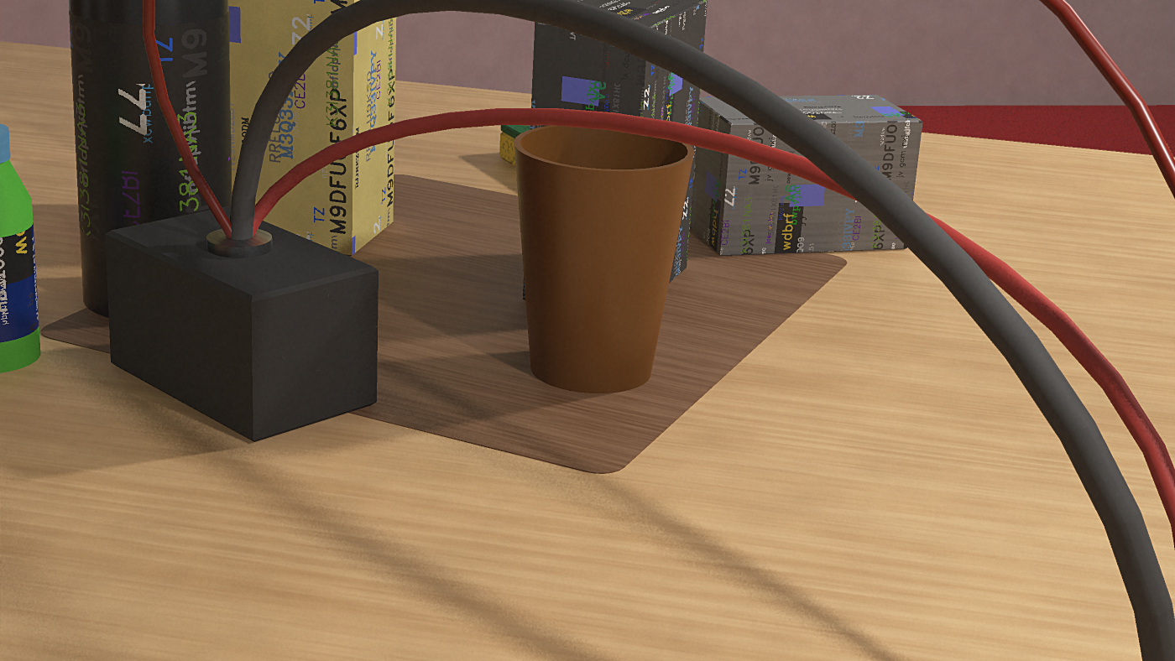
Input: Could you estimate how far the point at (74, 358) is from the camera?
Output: 85.2 cm
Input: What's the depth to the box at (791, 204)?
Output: 104.7 cm
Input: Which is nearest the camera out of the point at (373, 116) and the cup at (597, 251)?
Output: The cup at (597, 251)
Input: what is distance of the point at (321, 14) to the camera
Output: 96.6 cm
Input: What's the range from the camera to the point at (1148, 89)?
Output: 456.1 cm
